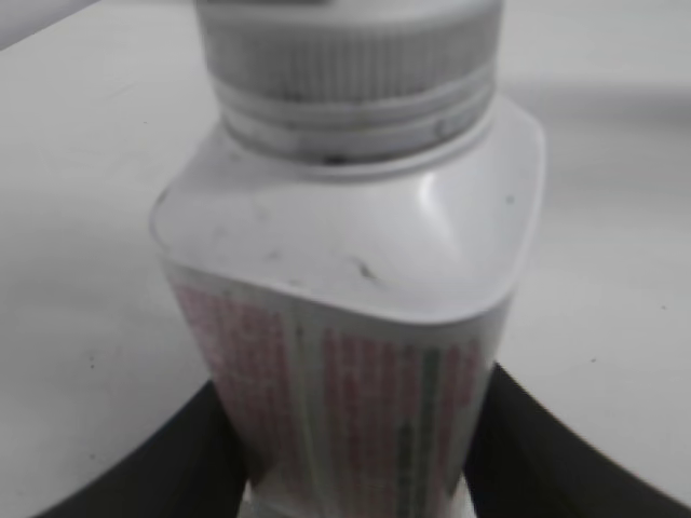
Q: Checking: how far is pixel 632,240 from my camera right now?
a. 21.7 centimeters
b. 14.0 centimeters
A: a.
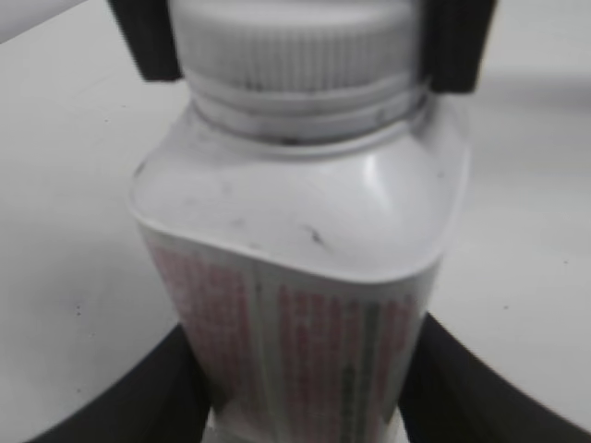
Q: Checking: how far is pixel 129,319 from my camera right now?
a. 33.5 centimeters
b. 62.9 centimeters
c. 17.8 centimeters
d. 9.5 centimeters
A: c.
